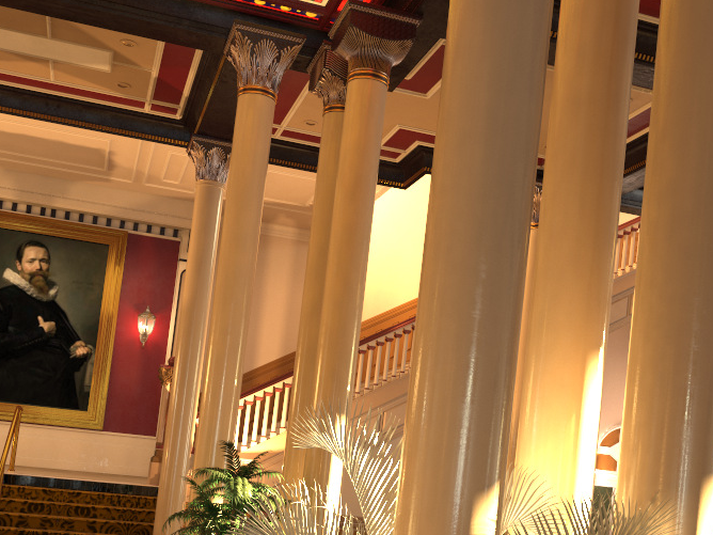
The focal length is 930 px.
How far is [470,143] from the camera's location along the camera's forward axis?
3.08 metres

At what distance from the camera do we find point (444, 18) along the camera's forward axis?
8.34 meters

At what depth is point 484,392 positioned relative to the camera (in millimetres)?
2898

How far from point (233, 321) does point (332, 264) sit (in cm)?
112

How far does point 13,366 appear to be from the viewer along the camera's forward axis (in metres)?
15.4

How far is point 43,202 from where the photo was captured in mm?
15679

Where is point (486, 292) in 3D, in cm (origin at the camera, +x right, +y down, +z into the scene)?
(41, 8, 296)

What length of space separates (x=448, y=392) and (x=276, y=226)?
14.6 meters

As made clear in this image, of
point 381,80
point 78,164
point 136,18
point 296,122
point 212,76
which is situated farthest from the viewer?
point 78,164

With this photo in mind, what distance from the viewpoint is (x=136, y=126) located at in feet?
39.8

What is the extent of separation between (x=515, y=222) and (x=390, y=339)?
10593 millimetres

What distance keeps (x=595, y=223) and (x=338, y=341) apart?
3965mm

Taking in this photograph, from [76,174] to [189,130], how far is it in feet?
13.2

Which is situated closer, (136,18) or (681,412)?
(681,412)

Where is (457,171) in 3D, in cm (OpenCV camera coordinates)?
(32, -30, 308)

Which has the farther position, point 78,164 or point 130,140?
point 78,164

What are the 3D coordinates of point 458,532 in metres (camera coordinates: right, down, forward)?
(0.33, 0.82, 2.80)

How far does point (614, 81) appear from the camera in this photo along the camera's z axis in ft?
13.9

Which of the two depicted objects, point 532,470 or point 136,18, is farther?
point 136,18

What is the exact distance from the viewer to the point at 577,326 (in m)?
3.98

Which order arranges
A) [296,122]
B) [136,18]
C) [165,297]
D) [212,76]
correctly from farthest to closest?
[165,297] > [296,122] > [212,76] > [136,18]

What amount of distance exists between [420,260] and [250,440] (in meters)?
4.81

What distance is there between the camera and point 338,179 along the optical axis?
322 inches
